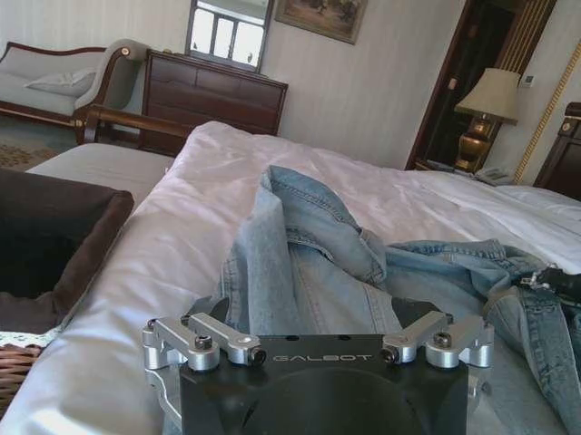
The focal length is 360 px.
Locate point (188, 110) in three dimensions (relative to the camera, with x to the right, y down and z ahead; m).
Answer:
(-0.881, -0.949, 3.024)

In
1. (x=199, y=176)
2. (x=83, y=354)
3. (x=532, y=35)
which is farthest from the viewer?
(x=532, y=35)

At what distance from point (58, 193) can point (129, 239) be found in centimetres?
17.5

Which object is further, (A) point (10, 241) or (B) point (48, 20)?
(B) point (48, 20)

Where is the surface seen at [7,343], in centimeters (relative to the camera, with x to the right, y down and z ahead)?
(-24.6, 10.6, 30.7)

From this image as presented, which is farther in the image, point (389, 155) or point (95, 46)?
point (389, 155)

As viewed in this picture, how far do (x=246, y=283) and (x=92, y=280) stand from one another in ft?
0.542

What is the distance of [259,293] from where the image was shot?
0.348 meters

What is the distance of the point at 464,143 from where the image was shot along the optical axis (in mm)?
2658

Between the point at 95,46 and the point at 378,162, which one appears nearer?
the point at 95,46

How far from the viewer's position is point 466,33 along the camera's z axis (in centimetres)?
347.0

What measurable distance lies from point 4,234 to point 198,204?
302mm

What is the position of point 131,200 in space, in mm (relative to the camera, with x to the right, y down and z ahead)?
(-253, -33, 561)

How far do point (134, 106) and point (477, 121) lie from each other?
2923mm

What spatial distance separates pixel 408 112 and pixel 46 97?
331.6 cm

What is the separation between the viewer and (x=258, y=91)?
3060 mm

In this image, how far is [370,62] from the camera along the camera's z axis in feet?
11.754

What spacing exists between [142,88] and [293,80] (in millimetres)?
1423

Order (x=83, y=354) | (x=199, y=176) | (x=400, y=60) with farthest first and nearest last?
(x=400, y=60)
(x=199, y=176)
(x=83, y=354)

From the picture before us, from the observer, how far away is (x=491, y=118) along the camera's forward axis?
8.373 ft

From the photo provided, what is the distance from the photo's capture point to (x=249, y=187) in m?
0.900

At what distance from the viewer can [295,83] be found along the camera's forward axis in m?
3.556

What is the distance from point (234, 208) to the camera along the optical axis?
0.709 m
